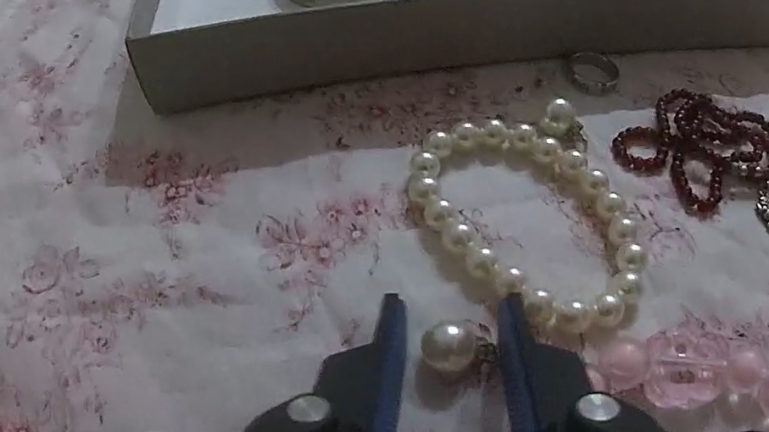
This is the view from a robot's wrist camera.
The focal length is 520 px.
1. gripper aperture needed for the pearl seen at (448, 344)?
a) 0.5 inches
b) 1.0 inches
a)
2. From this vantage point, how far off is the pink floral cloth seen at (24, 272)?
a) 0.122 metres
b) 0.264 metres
a)
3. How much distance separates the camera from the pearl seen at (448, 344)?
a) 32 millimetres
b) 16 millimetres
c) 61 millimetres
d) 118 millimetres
d)
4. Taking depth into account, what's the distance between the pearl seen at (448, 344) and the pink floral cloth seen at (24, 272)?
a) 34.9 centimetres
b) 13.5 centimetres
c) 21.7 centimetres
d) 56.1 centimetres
b)
